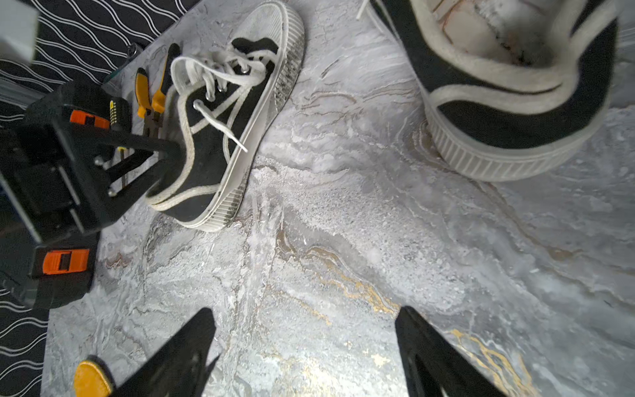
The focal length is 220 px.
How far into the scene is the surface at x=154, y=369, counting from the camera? The camera is 66 millimeters from the surface at x=154, y=369.
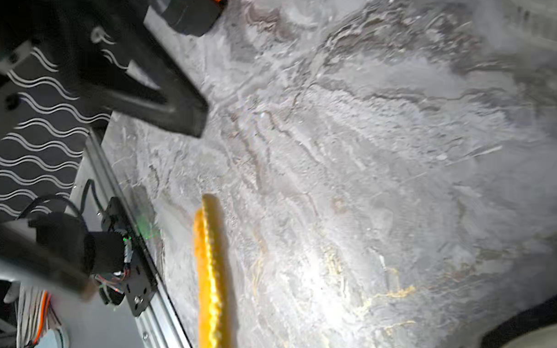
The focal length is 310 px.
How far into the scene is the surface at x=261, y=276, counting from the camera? The camera is 298 millimeters from the surface at x=261, y=276.
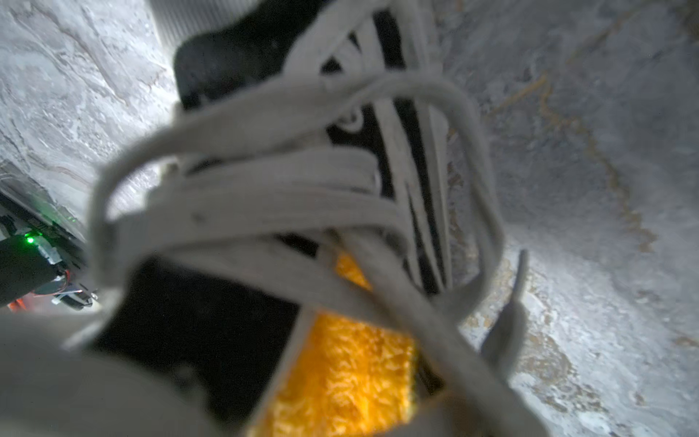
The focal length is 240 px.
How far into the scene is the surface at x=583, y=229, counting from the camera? The camera is 96 millimeters from the surface at x=583, y=229.
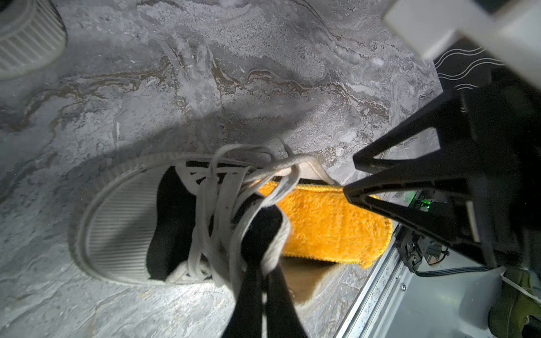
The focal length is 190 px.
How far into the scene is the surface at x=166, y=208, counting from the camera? The camera is 153 millimeters from the surface at x=166, y=208.
